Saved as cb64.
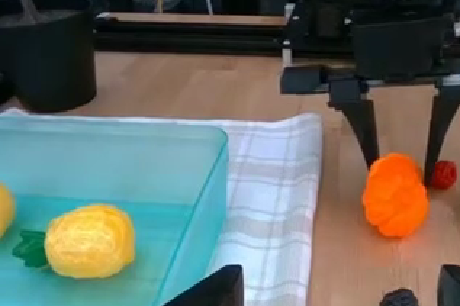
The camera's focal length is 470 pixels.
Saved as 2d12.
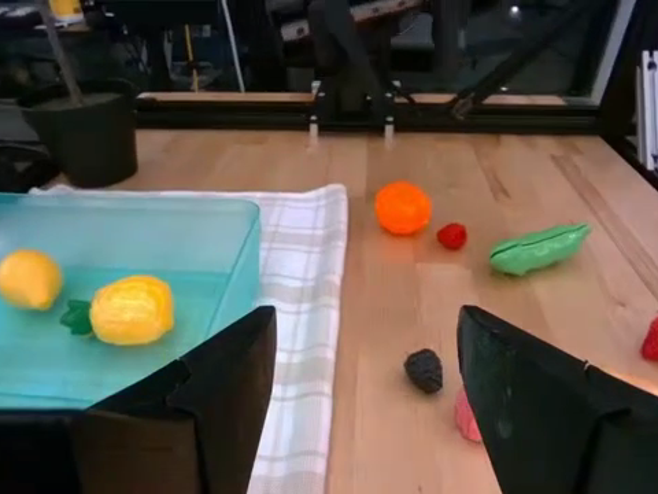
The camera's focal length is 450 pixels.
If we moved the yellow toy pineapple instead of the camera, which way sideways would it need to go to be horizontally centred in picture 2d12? right
